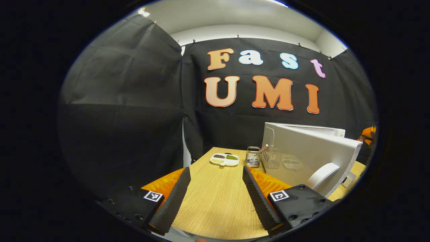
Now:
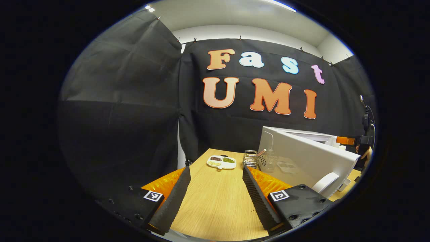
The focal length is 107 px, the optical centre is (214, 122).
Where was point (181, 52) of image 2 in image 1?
[181, 54]
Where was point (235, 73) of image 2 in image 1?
[235, 72]
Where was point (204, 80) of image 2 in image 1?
[205, 80]
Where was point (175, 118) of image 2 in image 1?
[179, 119]
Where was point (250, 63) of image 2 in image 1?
[249, 60]
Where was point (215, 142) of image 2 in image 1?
[219, 140]
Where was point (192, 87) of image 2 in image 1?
[194, 88]
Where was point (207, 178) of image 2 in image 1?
[209, 175]
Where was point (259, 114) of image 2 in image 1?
[262, 111]
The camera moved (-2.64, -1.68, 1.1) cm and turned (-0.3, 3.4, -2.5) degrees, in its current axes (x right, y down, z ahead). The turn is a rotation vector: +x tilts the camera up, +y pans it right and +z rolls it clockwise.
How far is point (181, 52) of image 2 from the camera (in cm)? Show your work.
In image 1: (181, 54)
Lens distortion: too large to triangulate
Depth ~ 96.7 cm
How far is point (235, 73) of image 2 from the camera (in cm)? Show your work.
In image 1: (235, 72)
Lens distortion: too large to triangulate
Depth ~ 87.0 cm
